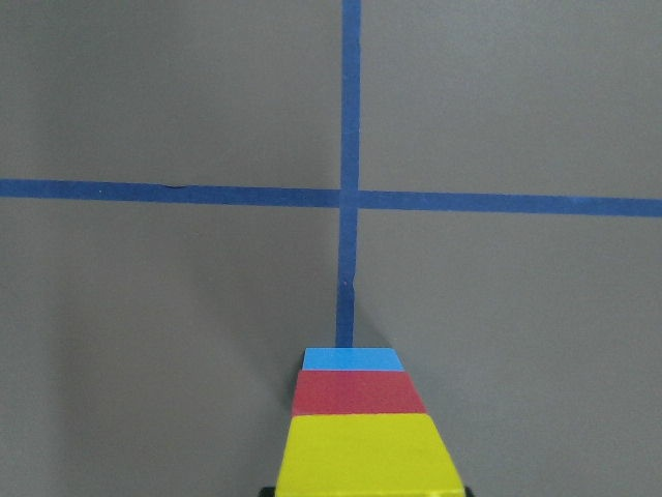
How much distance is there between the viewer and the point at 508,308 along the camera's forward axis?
0.270 meters

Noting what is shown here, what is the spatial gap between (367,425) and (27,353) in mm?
213

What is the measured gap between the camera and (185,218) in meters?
0.266

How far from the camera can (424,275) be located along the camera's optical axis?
0.269 metres

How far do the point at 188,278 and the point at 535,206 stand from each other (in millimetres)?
196

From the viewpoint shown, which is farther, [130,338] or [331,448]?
[130,338]

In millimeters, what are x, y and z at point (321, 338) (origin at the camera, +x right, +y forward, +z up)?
(-6, 272, -49)

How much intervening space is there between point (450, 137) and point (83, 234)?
21.0cm

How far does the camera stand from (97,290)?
0.884 feet

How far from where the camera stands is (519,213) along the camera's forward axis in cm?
26.5

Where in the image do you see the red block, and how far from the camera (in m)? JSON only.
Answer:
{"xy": [357, 392], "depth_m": 0.199}

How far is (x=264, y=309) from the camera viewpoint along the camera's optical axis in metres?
0.270

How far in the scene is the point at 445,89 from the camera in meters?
0.260

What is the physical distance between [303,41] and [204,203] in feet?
0.336

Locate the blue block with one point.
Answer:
[353, 359]

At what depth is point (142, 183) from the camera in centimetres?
26.4

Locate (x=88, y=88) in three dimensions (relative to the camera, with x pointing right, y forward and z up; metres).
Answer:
(-0.131, 0.260, 0.088)

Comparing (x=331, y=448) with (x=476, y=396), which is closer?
(x=331, y=448)

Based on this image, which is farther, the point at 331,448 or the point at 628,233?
the point at 628,233

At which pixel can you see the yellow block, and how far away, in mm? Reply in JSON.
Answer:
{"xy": [363, 454], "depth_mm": 150}
